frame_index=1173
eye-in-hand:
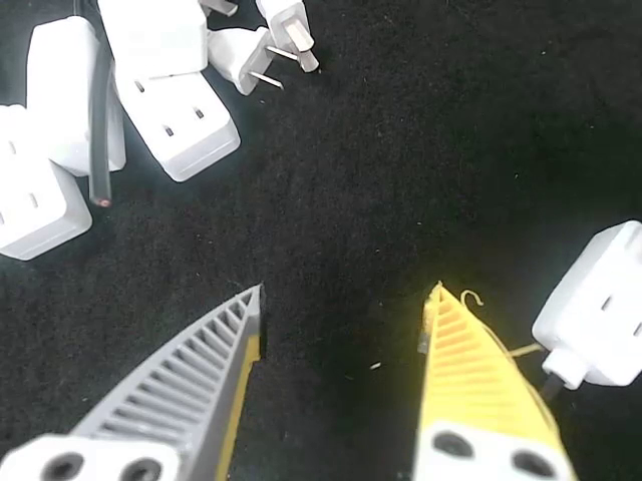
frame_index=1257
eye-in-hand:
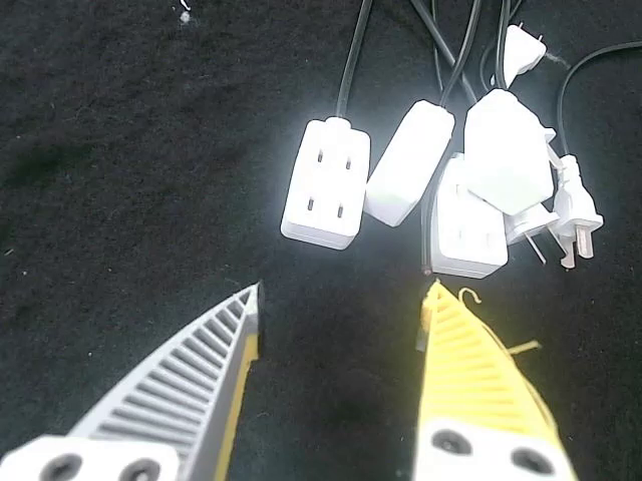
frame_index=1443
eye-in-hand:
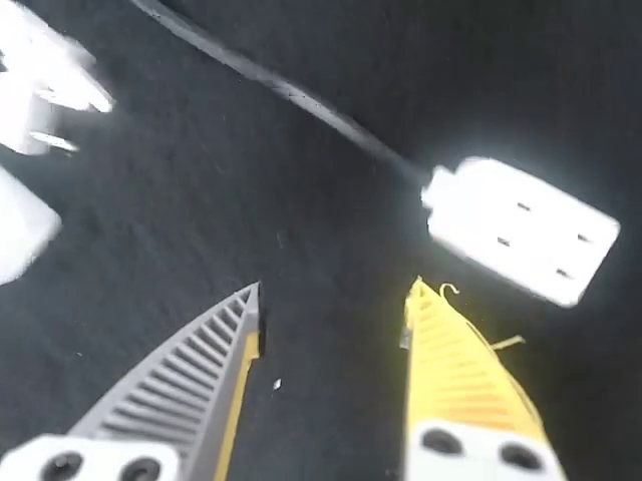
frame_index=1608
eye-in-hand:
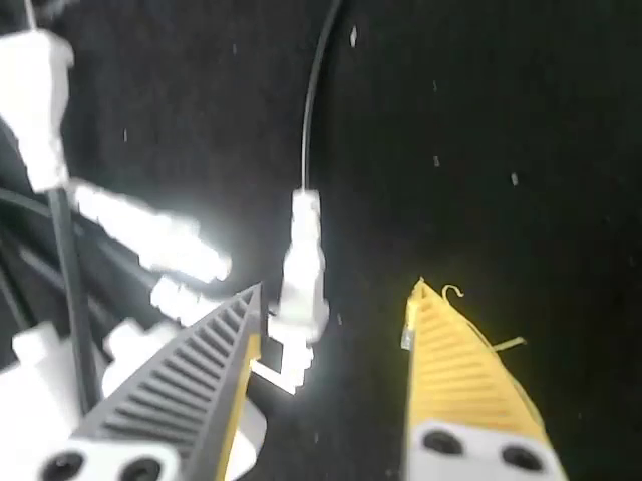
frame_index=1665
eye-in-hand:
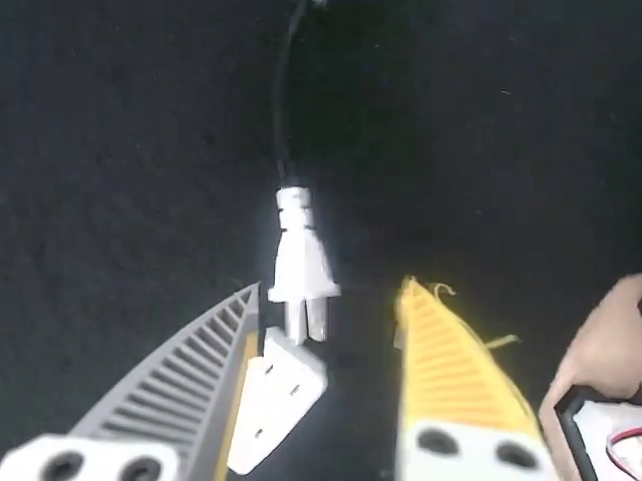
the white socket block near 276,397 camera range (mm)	173
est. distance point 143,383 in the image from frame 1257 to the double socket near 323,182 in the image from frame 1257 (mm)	108
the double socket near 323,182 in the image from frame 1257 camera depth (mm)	178
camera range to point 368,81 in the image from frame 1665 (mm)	187
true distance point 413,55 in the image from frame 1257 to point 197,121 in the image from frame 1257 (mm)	115
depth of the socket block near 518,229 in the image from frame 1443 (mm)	149
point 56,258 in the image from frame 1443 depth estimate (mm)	160
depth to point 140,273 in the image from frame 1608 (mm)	140
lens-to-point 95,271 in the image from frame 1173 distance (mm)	168
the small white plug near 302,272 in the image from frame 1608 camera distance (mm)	127
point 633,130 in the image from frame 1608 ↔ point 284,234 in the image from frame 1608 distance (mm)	105
